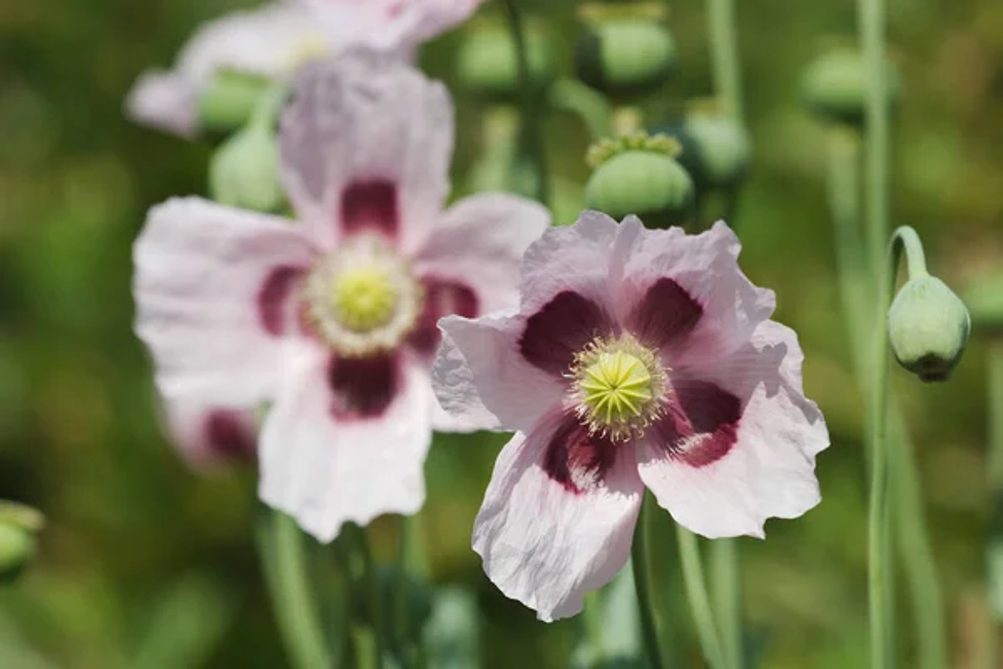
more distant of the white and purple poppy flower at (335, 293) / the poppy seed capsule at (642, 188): white and purple poppy flower
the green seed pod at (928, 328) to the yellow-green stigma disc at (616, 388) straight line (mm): 66
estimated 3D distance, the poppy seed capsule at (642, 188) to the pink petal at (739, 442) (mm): 58
